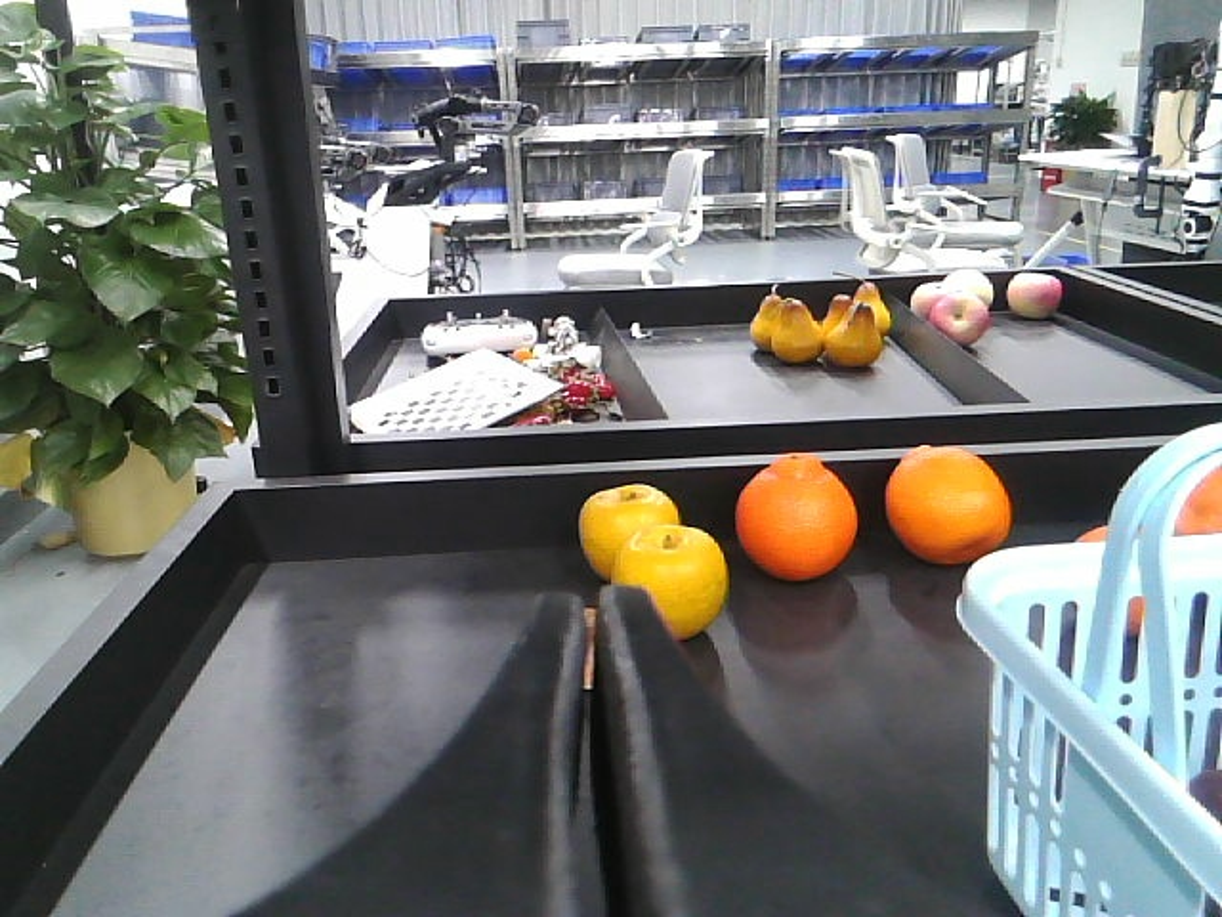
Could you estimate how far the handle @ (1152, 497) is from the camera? 31.2 cm
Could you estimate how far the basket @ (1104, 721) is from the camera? 32.4 cm
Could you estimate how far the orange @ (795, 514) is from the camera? 71.0 cm
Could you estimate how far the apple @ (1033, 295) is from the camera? 148.7 cm
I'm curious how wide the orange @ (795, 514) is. 9.0 cm
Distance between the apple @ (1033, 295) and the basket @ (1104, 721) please 130.6 cm
